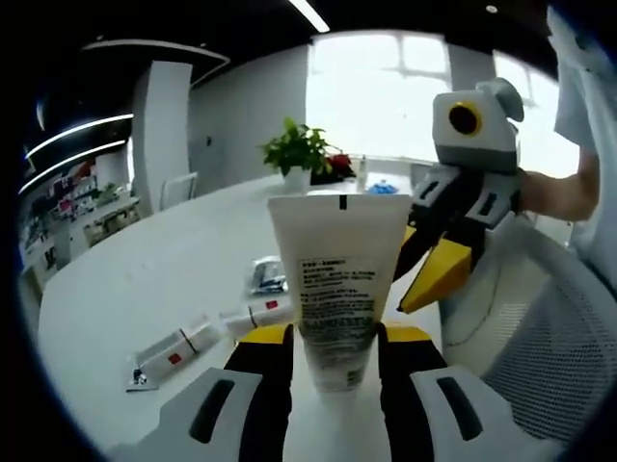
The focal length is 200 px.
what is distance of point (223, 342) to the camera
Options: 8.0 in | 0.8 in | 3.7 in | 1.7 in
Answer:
8.0 in
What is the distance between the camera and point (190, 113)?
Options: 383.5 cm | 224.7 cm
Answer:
224.7 cm
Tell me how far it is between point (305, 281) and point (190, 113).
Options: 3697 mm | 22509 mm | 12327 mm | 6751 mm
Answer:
3697 mm
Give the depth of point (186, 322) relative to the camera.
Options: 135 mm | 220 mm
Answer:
220 mm
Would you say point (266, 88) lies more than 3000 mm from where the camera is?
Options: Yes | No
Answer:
No
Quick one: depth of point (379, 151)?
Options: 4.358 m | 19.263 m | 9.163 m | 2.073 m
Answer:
2.073 m
